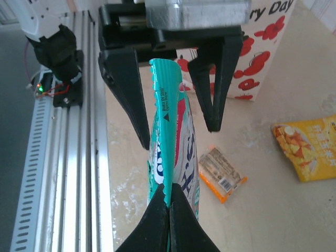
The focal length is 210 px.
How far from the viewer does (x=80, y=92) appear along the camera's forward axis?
1.718ft

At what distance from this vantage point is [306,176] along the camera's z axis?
15.58 inches

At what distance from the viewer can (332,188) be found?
396 mm

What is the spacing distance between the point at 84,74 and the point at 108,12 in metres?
0.483

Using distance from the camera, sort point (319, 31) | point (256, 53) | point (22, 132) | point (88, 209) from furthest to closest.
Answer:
1. point (319, 31)
2. point (22, 132)
3. point (88, 209)
4. point (256, 53)

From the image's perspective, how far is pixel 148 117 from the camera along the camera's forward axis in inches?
19.29

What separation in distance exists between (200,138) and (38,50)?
393 millimetres

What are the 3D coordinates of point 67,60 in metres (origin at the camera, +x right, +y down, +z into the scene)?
(-0.232, -0.150, 0.481)

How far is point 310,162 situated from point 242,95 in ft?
0.636

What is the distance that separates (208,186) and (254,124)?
18.7cm

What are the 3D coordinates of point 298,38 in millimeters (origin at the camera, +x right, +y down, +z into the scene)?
(403, -263, 625)

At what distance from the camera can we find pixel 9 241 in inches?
14.31

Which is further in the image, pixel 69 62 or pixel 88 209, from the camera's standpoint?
pixel 69 62

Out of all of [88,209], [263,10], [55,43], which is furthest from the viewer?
[55,43]

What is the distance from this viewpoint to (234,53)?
0.162 metres

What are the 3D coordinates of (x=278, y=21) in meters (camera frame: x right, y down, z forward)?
(0.170, -0.158, 0.313)

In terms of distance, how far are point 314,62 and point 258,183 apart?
40.7 centimetres

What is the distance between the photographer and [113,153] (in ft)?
1.457

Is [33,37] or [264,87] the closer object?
[33,37]

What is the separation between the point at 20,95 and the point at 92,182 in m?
0.324

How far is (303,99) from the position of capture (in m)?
0.507

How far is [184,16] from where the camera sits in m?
0.093

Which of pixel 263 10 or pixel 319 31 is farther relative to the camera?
pixel 319 31
